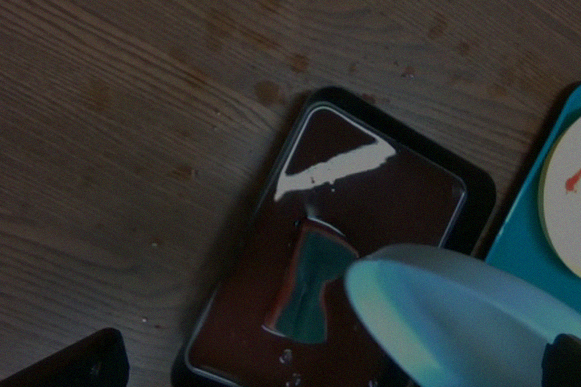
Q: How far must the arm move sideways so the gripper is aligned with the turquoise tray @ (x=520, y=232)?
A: Right: 181 millimeters.
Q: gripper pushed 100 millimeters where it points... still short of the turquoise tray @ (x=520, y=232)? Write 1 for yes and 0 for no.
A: 1
